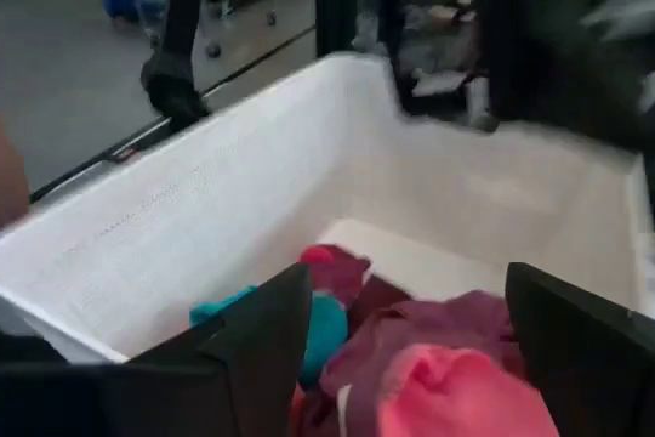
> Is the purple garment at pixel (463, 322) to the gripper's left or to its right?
Right
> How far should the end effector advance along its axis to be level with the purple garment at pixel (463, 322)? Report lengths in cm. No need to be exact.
10 cm
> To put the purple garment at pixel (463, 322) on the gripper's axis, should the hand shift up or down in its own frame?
Down
